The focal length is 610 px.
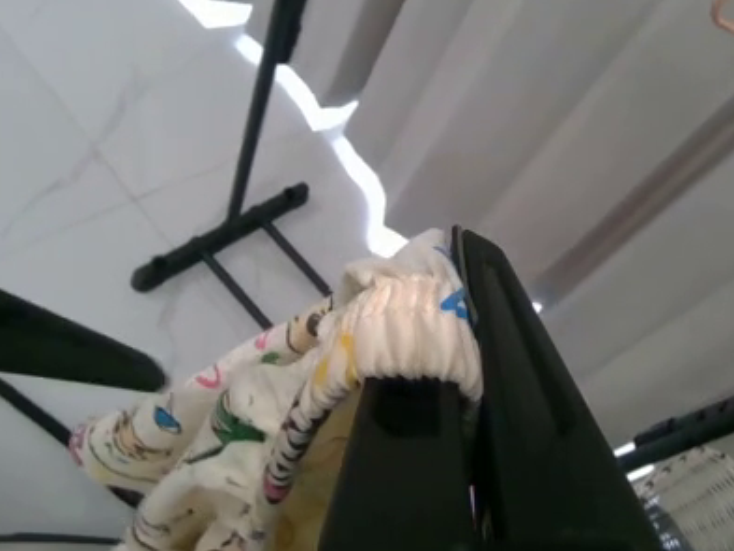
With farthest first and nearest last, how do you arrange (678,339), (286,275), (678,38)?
(286,275), (678,339), (678,38)

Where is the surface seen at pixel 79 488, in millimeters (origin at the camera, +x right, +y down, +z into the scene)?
(-424, 314, 913)

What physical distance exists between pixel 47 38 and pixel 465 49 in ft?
2.901

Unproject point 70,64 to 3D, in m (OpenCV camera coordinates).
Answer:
(-0.619, -0.441, 1.278)

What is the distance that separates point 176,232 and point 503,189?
0.629 metres

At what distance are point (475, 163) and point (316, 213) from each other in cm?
35.9

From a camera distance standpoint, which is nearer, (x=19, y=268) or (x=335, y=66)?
(x=19, y=268)

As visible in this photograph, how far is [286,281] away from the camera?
119.9 cm

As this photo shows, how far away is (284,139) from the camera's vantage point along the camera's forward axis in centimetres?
136.1

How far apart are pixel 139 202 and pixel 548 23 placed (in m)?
0.807

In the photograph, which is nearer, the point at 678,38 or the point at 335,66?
the point at 678,38

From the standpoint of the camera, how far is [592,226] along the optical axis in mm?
1048

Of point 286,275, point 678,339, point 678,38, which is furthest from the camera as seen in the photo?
point 286,275

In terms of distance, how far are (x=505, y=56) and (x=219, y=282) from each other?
2.147 ft

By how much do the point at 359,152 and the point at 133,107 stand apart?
48.7cm

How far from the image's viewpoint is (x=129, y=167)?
1.210 meters

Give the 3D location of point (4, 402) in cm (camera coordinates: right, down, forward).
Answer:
(-54.9, 19.3, 94.1)

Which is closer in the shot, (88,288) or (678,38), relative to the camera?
(678,38)

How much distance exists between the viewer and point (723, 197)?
85.8cm

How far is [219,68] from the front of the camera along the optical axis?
1396 millimetres

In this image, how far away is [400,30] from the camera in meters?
1.153

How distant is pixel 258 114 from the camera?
917 millimetres

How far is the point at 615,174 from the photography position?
96.7cm
